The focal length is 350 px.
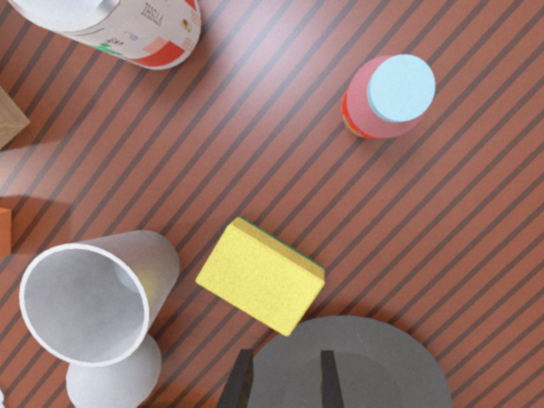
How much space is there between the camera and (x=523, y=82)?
25.4 cm

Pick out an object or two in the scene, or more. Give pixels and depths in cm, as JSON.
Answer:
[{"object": "sponge", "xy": [262, 275], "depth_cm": 27.9}, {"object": "ball", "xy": [116, 379], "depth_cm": 28.2}, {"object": "cup", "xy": [98, 295], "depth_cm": 30.9}, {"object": "bottle", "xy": [388, 96], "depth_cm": 15.9}]

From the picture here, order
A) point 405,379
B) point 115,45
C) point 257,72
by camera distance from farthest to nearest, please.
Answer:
point 405,379 → point 257,72 → point 115,45

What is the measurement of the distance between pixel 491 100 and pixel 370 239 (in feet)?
0.487

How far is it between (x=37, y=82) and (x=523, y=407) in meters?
0.523

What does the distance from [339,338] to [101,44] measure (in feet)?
0.930

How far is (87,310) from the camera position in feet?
0.965

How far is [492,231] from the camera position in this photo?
0.914 feet

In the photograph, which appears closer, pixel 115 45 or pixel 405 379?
pixel 115 45

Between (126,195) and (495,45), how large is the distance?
0.330 meters

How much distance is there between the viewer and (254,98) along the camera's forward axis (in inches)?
11.33

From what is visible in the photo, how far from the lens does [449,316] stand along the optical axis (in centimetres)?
29.8

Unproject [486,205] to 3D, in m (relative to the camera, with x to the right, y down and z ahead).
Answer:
(0.181, 0.001, 0.275)

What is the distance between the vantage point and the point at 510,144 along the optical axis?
0.866 ft

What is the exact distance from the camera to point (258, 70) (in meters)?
0.283

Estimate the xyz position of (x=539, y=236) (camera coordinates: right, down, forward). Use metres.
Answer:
(0.228, 0.028, 0.274)

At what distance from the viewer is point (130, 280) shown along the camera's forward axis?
33.2 cm
